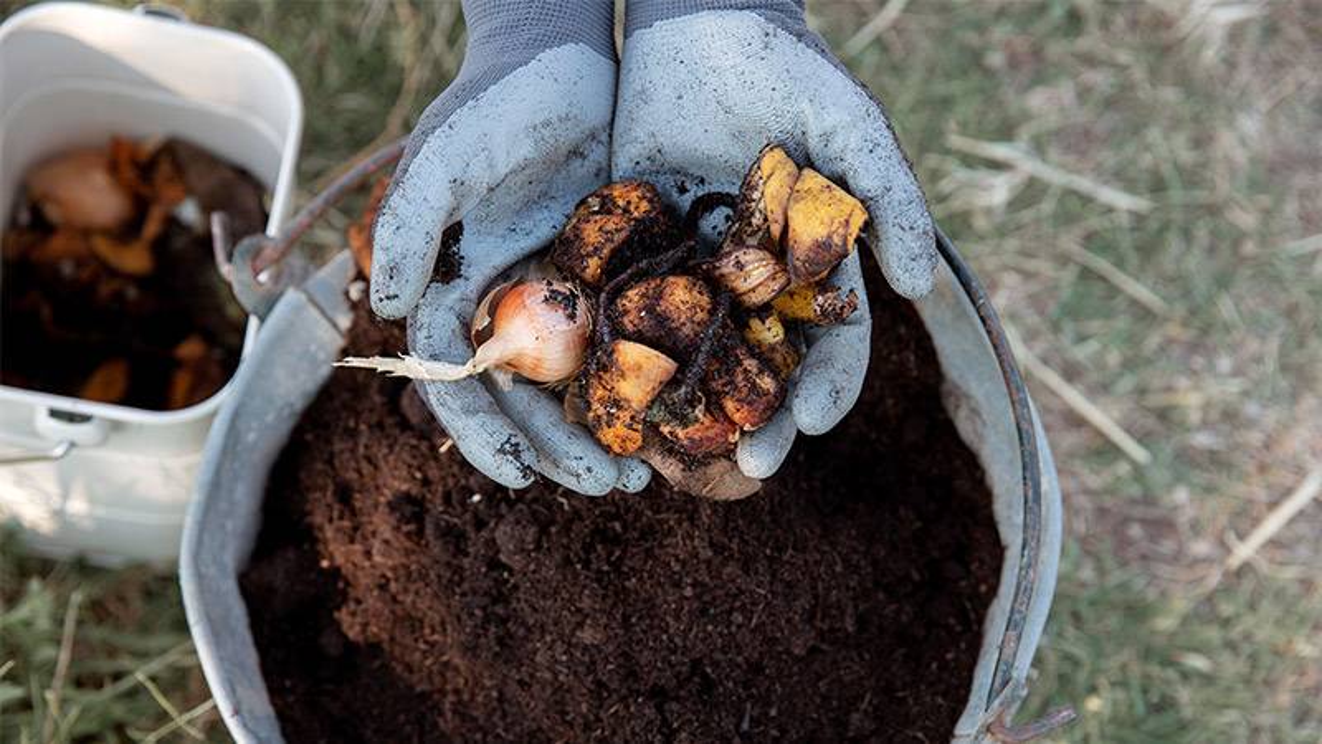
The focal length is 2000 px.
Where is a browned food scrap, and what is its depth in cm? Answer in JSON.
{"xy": [608, 230], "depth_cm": 71.9}
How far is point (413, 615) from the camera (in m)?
0.794
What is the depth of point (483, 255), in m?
0.750
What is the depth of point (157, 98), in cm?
98.7
